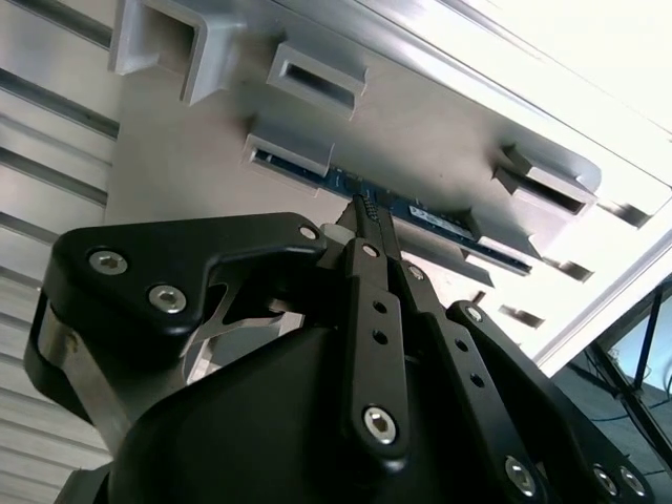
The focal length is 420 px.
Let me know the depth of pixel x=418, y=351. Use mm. Estimated at 101 millimeters.
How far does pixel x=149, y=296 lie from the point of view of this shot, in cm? Looks like 7.4 centimeters.
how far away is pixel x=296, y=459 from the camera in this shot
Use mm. It's about 62 millimeters away.
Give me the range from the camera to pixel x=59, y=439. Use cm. Roughly 33.5 centimeters.
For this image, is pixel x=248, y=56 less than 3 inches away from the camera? nope
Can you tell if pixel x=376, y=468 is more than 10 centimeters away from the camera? nope
